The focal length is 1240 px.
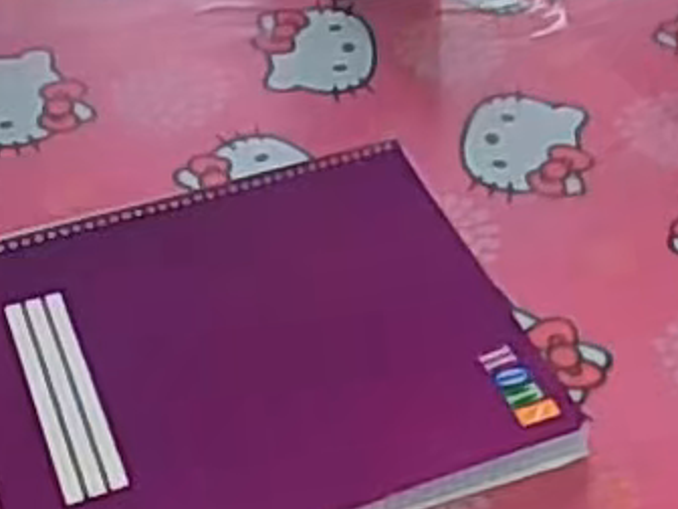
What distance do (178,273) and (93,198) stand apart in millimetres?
81

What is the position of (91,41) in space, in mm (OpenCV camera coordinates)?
(-149, -128, 734)

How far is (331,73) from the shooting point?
72.9 cm

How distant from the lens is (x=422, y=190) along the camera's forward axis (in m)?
0.648

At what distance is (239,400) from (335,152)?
0.179m

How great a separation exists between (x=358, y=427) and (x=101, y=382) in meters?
0.115

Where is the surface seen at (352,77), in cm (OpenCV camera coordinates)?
(0.8, -10.5, 72.9)

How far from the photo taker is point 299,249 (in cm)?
61.4

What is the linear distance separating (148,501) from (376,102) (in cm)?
29.4

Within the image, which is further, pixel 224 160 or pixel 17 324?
pixel 224 160

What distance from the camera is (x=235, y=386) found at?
0.559 metres

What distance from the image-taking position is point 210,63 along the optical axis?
729mm

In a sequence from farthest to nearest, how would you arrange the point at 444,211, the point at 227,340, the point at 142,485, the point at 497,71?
the point at 497,71
the point at 444,211
the point at 227,340
the point at 142,485

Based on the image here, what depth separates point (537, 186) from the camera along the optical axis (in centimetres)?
67.6

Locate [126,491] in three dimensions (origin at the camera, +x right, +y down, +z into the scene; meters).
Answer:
(-0.088, 0.098, 0.516)

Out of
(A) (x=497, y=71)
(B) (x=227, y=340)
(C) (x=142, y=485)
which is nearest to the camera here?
(C) (x=142, y=485)

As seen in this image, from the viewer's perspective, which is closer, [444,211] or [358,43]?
[444,211]

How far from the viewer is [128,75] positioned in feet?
2.349

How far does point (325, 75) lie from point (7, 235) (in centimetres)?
21.7

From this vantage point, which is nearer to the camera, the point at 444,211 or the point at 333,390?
the point at 333,390

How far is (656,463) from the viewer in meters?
0.557

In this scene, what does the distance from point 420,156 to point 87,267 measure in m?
0.198

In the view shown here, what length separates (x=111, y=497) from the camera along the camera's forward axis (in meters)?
0.513
